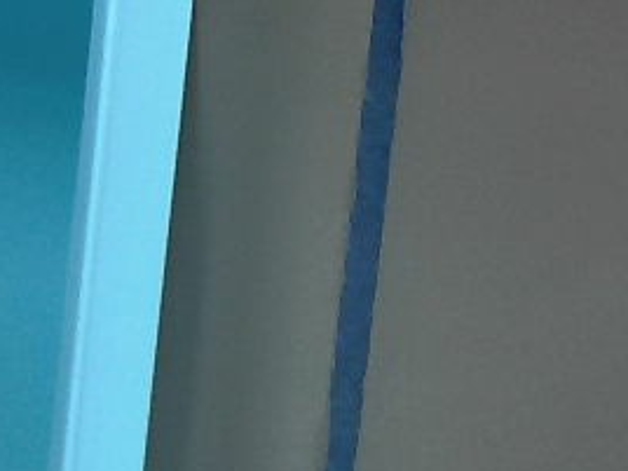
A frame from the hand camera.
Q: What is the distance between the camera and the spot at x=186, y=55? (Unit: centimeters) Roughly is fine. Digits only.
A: 32
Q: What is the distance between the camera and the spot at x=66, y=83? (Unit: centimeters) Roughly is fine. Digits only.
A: 33
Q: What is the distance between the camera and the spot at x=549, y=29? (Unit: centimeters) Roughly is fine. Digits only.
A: 31
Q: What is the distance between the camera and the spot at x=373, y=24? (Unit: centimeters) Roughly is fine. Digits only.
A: 32
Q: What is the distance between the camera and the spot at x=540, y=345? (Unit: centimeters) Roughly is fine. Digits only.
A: 33
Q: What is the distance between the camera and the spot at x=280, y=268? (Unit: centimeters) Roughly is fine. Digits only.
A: 34
